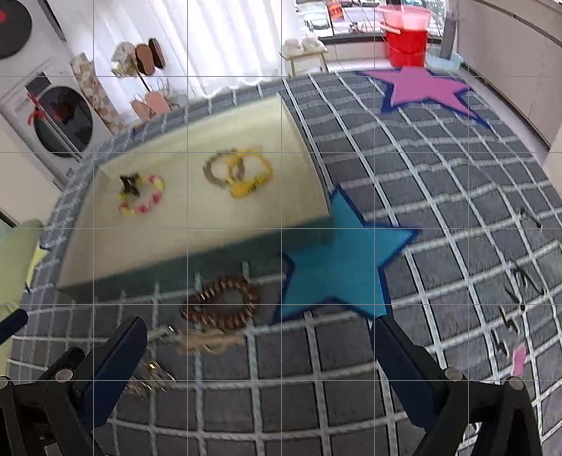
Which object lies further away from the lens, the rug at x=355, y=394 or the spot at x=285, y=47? the spot at x=285, y=47
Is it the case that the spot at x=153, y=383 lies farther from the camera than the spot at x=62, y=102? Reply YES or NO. NO
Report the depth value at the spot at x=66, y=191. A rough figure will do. approx. 15 inches
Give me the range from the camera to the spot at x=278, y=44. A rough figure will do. approx. 58 inches
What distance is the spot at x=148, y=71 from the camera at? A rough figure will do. approx. 53 inches
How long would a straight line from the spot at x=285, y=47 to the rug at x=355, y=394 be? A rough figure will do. approx. 69 inches
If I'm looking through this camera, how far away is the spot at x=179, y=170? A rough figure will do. approx. 12 inches
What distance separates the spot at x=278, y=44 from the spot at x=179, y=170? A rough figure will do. approx. 64 inches
